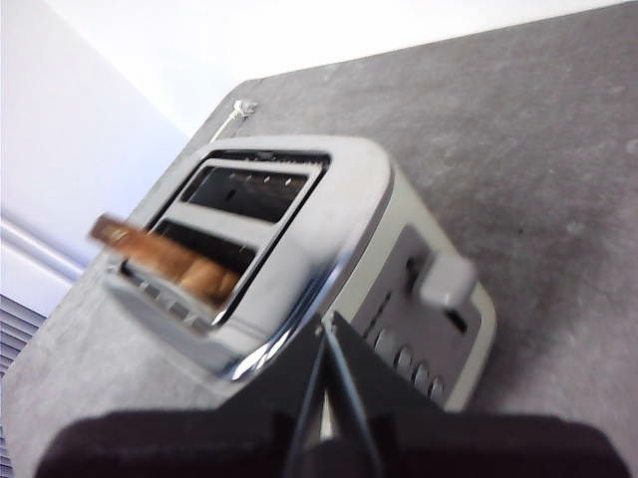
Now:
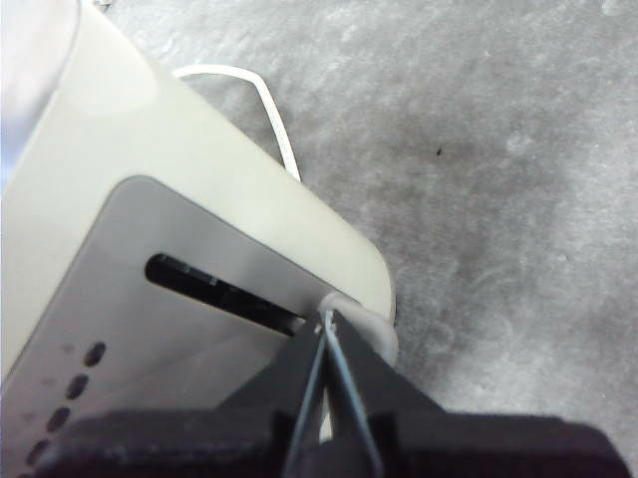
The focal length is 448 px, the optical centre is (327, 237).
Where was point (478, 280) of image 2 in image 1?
[550, 311]
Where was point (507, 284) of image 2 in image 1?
[570, 313]
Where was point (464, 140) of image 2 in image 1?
[537, 225]
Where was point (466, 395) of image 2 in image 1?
[544, 380]
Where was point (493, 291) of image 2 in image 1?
[561, 317]
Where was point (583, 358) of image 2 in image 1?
[619, 355]
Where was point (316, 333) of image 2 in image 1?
on the gripper
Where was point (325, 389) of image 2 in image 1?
on the gripper
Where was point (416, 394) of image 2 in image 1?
on the gripper
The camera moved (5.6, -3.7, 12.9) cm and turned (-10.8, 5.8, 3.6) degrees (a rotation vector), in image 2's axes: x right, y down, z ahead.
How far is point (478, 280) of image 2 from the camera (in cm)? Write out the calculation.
Same point in image 1: (550, 311)
Lens distortion: small
Without the rotation = (550, 311) rotated by (10.8, -5.8, -3.6) degrees = (495, 213)
Shift in y = 213 − 280 = -67 px
Pixels from centre = 213 − 237 = -24 px
Depth = (focal length × move down − pixels from centre × move ahead) / shift = (448 × (-3.7) − (-24) × 12.9) / (-67) = (-1657.6 − (-309.6)) / (-67) = -1348 / (-67) = 20.1 cm
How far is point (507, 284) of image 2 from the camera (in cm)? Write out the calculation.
Same point in image 1: (570, 313)
Lens distortion: small
Without the rotation = (570, 313) rotated by (10.8, -5.8, -3.6) degrees = (513, 213)
Shift in y = 213 − 284 = -71 px
Pixels from centre = 213 − 237 = -24 px
Depth = (focal length × move down − pixels from centre × move ahead) / shift = (448 × (-3.7) − (-24) × 12.9) / (-71) = (-1657.6 − (-309.6)) / (-71) = -1348 / (-71) = 19.0 cm
